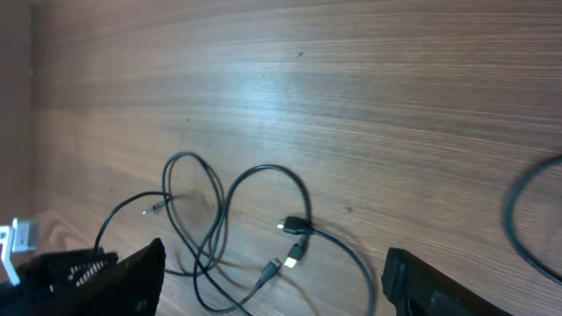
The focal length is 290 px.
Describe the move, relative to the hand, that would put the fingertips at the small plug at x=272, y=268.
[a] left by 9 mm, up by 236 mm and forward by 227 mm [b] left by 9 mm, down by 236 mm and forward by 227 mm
b
